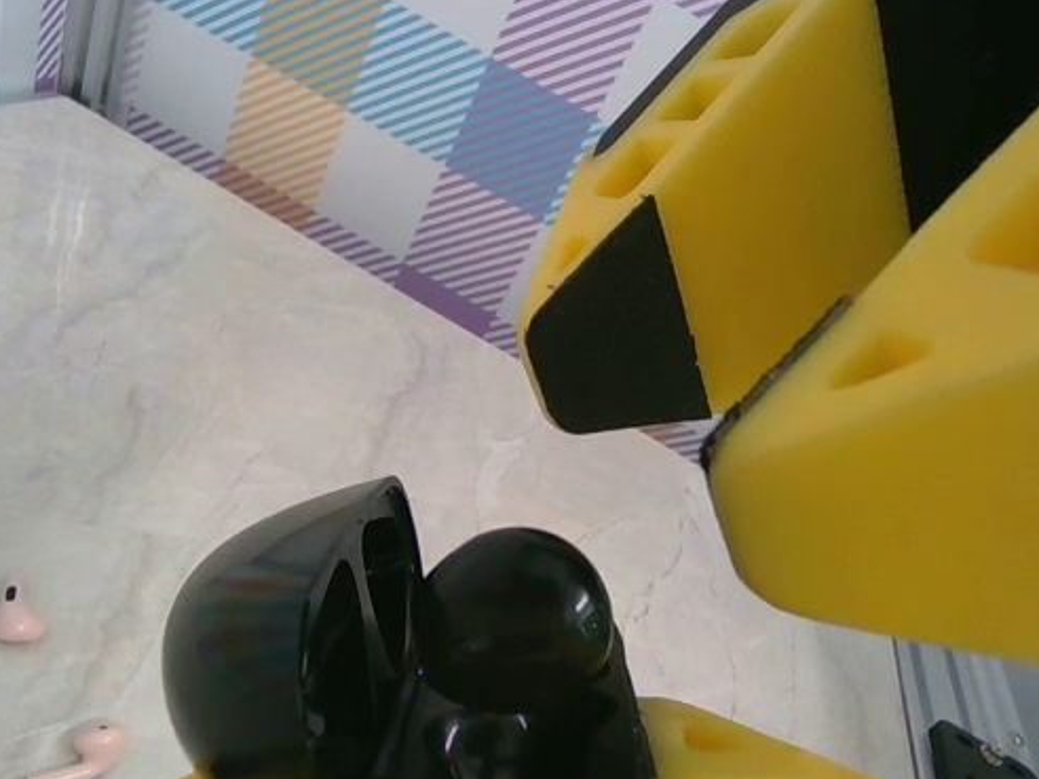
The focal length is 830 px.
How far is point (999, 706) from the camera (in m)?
0.541
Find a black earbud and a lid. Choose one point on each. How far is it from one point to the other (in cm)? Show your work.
Black earbud: at (514, 628), depth: about 7.0 cm
Lid: at (288, 634), depth: about 5.6 cm
Gap in the image plane: about 1.6 cm
Depth gap = 7.0 - 5.6 = 1.4 cm
Distance = sqrt(gap in the image plane^2 + depth gap^2) = sqrt(1.6^2 + 1.4^2) = 2.1 cm
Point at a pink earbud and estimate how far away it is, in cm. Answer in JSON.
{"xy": [100, 739], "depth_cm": 26.7}
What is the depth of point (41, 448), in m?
0.359
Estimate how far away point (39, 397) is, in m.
0.381
